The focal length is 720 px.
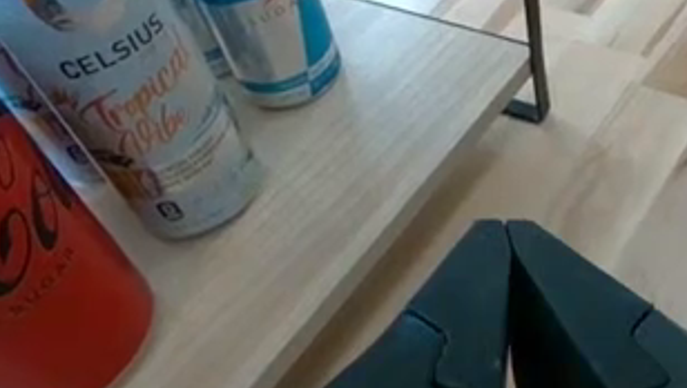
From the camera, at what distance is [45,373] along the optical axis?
26.0 centimetres

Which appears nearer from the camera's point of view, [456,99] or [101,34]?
[101,34]

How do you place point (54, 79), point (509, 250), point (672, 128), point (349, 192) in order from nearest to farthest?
1. point (509, 250)
2. point (54, 79)
3. point (349, 192)
4. point (672, 128)

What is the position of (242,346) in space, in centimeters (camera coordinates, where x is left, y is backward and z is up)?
(3.6, -28.0, -5.6)

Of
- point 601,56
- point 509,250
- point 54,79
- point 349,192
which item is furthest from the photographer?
point 601,56

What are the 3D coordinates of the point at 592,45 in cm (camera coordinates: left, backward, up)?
(-14.4, -40.0, 8.6)

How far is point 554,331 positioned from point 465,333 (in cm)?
1.1

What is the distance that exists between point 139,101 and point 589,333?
0.22 meters

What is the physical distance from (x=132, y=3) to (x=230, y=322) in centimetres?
12.3

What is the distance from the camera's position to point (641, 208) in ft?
1.05

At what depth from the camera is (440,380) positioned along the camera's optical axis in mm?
62

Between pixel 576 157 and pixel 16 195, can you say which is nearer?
pixel 16 195

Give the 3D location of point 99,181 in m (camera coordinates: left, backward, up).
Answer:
(0.114, -0.361, 0.007)

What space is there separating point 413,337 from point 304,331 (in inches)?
8.46

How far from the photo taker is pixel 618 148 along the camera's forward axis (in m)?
0.34

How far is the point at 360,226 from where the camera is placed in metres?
0.30

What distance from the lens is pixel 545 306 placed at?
3.06 inches

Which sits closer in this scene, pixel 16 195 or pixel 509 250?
pixel 509 250

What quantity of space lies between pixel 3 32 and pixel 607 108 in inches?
10.86

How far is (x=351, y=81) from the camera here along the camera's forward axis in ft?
1.19

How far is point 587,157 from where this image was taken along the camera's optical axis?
0.35 meters

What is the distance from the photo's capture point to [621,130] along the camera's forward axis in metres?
0.35

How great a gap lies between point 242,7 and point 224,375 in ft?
0.50
